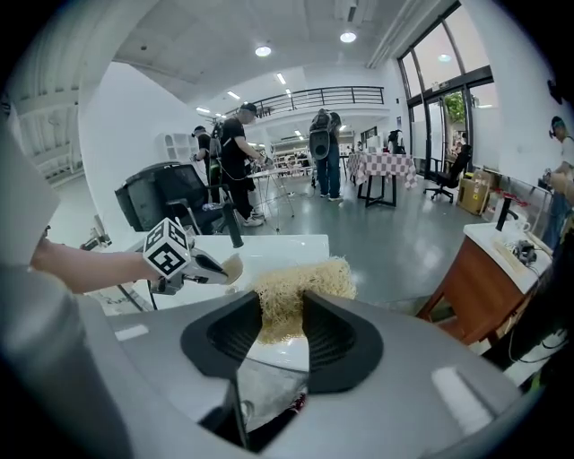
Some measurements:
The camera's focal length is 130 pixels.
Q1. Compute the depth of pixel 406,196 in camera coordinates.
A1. Approx. 6.6 feet

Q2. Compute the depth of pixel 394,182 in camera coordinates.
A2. Approx. 5.1 feet

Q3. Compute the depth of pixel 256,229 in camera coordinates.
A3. Approx. 6.0 feet

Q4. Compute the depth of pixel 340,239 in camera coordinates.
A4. Approx. 4.3 feet

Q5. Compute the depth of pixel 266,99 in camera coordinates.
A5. Approx. 15.7 feet

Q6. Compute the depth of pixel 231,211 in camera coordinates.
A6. Approx. 1.6 feet

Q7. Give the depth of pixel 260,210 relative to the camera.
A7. Approx. 8.1 feet

